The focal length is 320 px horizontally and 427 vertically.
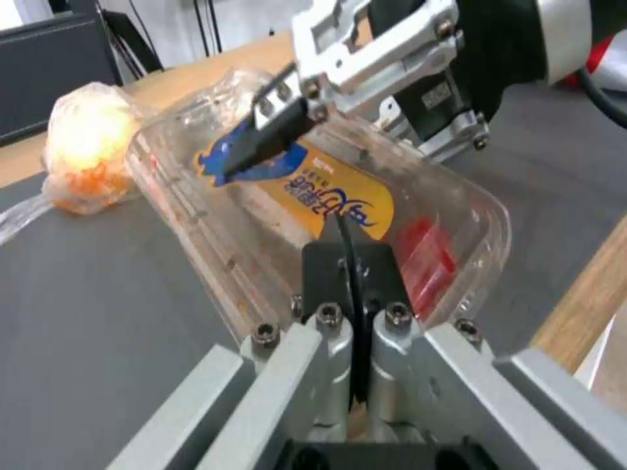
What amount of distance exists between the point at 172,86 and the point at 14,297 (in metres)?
0.39

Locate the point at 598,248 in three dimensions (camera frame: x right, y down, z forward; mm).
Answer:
(144, 5, 157)

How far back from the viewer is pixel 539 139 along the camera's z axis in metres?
0.23

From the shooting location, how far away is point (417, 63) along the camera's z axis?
108mm

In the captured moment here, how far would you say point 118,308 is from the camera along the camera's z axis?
0.566 feet

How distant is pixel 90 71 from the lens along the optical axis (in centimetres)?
44.6

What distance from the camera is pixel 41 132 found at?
435 mm

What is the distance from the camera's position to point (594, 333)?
130 millimetres

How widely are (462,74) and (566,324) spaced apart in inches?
3.60

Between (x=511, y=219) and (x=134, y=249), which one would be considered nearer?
(x=511, y=219)

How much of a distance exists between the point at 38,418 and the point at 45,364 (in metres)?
0.03

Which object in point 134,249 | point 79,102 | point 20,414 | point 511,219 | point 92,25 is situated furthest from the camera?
point 92,25

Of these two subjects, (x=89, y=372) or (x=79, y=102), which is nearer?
(x=89, y=372)

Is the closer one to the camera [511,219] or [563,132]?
[511,219]

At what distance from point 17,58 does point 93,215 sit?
0.986 feet

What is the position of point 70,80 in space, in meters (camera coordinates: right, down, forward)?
(-0.335, -0.161, 0.436)

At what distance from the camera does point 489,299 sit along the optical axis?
149 millimetres

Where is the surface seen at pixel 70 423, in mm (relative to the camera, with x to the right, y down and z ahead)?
(-101, 59, 131)

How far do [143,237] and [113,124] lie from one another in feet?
0.26

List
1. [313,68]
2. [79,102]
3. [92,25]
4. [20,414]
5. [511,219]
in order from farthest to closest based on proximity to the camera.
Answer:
1. [92,25]
2. [79,102]
3. [511,219]
4. [20,414]
5. [313,68]

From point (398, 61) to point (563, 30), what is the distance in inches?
2.59

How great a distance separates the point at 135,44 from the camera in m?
1.87

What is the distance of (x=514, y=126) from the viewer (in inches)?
9.85
